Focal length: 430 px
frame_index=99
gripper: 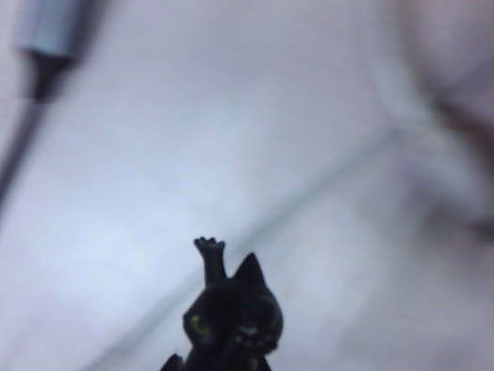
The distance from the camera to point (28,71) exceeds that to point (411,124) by 6 centimetres.
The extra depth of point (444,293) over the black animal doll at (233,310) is 3 centimetres.
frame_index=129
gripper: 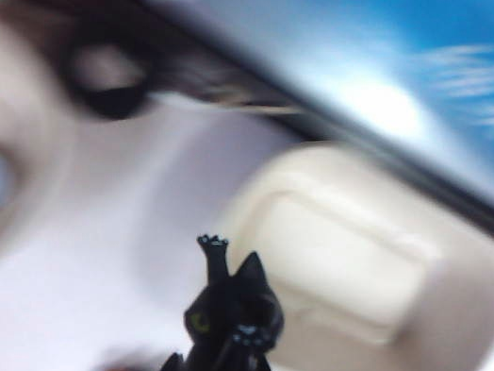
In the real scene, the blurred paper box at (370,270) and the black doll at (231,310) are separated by 20 centimetres, point to point.
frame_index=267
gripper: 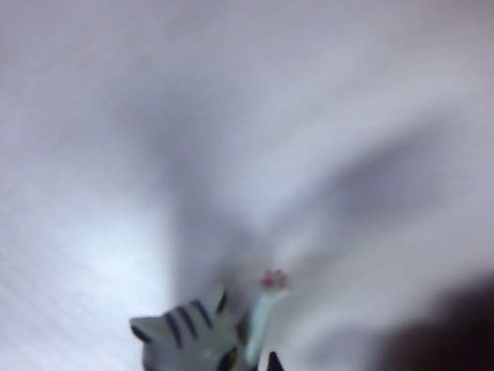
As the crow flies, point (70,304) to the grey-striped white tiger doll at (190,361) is 4 centimetres.
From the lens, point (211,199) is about 9 centimetres away.
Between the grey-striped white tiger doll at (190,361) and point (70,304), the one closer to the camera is the grey-striped white tiger doll at (190,361).
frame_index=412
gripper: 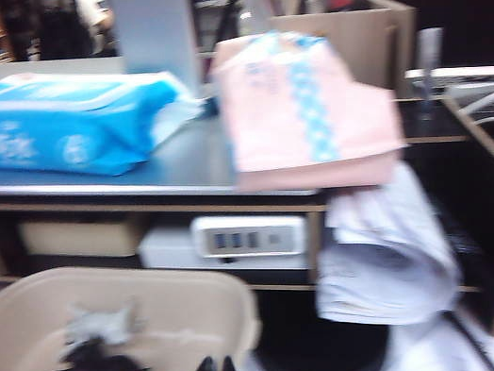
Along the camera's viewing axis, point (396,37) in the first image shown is 12 centimetres out.
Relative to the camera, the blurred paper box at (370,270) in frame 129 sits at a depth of 27 centimetres.
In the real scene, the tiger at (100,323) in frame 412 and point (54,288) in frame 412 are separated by 4 centimetres, point to point.
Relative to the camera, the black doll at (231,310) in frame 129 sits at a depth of 9 centimetres.
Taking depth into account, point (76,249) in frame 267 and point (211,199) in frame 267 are 3 centimetres apart.
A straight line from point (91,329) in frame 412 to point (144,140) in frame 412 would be 15 centimetres long.
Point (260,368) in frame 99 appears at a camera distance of 9 centimetres.
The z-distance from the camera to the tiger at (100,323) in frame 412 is 33 centimetres.
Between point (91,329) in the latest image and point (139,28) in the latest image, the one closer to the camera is point (91,329) in the latest image.
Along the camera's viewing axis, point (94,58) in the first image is 16 centimetres out.
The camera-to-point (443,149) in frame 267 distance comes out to 8 centimetres.
